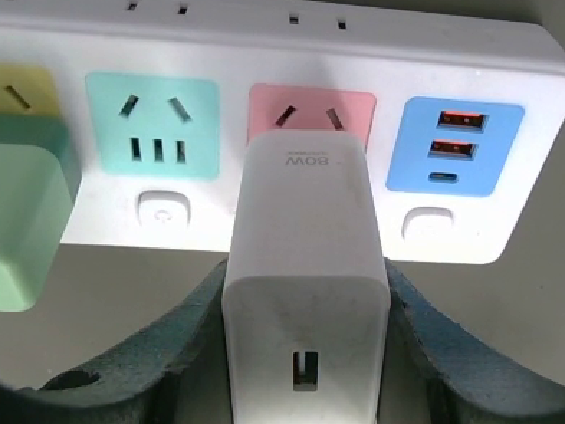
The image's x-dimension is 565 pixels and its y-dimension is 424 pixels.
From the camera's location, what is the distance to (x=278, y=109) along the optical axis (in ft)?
0.48

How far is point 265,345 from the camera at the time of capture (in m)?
0.11

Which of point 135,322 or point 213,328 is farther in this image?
point 135,322

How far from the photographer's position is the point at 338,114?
0.481 feet

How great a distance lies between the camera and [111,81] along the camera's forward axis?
5.65 inches

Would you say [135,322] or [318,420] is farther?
[135,322]

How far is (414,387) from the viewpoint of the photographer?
77 mm

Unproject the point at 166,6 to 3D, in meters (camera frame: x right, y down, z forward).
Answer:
(-0.030, -0.053, 0.146)

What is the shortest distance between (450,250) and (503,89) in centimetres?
6.3

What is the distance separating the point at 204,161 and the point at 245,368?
0.220 feet

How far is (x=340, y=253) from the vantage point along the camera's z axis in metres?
0.11

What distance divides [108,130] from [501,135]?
0.11 m

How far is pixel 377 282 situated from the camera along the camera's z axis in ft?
0.34

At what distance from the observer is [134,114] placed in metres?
0.15

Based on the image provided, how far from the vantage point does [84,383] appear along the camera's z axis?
0.07 metres

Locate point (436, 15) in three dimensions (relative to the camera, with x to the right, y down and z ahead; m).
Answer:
(0.044, -0.056, 0.155)

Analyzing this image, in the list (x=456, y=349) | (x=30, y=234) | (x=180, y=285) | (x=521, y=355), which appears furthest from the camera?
(x=521, y=355)

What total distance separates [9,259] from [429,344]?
9.3 cm

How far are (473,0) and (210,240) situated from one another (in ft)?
0.35

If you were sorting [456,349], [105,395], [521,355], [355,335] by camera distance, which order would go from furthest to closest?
[521,355]
[355,335]
[456,349]
[105,395]

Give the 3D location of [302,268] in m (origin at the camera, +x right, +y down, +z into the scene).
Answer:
(0.004, 0.010, 0.103)
